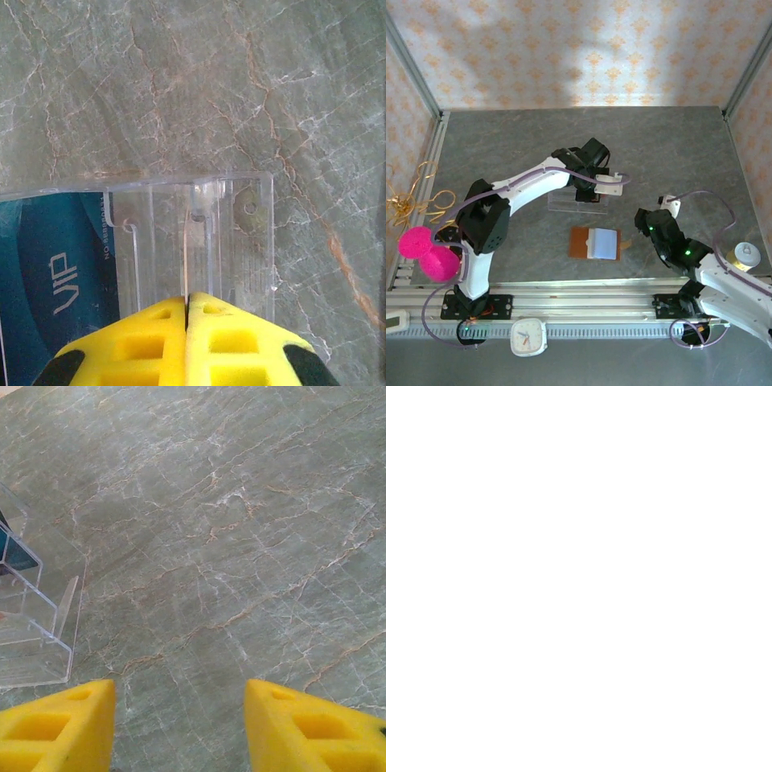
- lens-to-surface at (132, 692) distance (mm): 197
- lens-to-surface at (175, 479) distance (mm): 272
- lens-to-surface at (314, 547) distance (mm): 204
